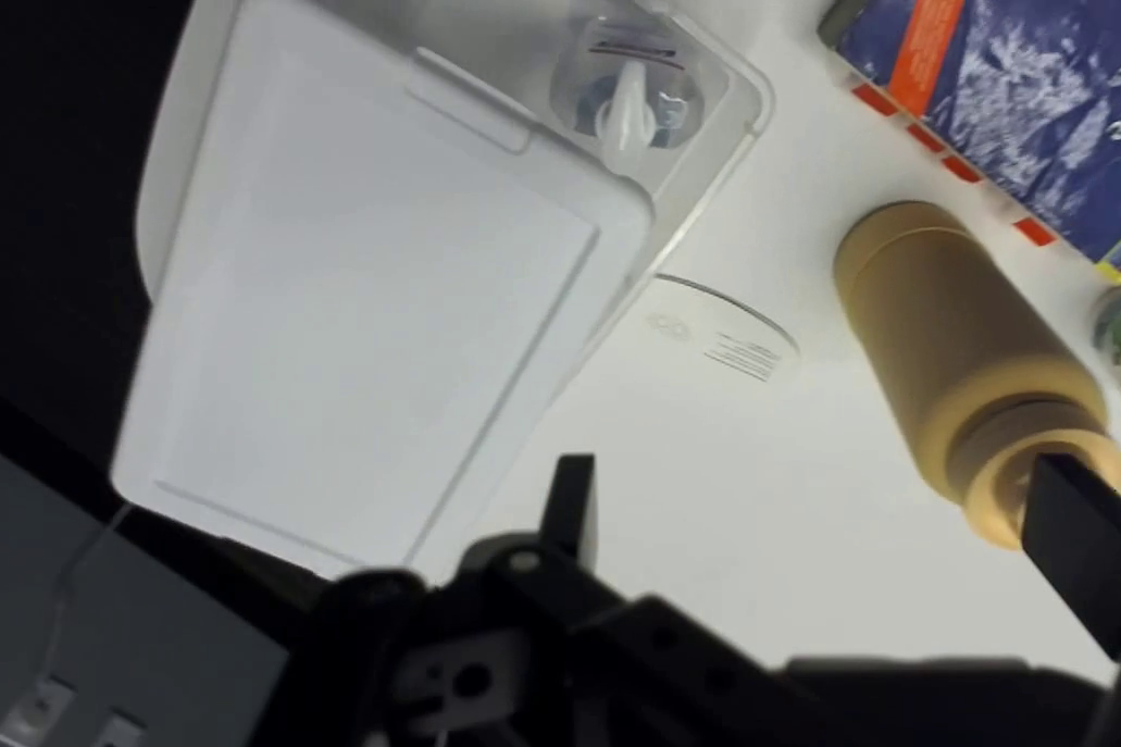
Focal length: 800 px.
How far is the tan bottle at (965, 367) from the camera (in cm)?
37.5
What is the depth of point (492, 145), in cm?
35.9
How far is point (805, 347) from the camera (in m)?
0.582
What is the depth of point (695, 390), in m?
0.603
